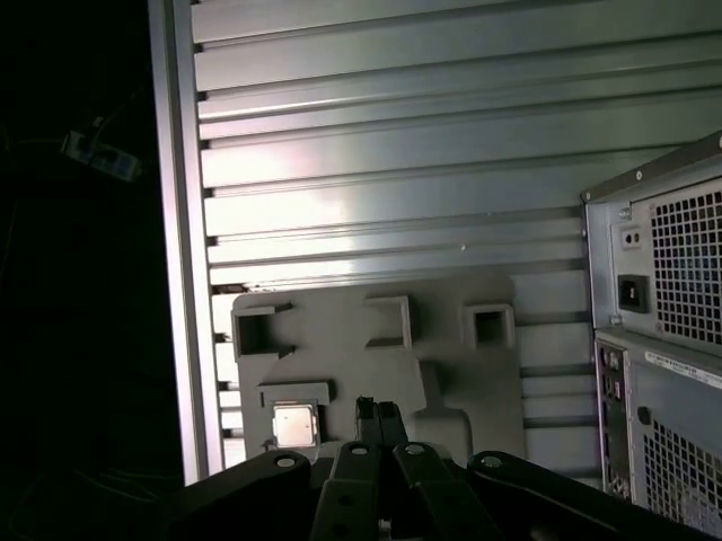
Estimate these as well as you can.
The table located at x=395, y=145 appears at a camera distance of 346 mm.
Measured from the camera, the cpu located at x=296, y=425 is 340 mm away.
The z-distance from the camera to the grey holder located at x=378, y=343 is 327 mm.
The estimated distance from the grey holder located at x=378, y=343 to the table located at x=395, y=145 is 152 mm.
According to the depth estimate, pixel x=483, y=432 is 338 mm from the camera.
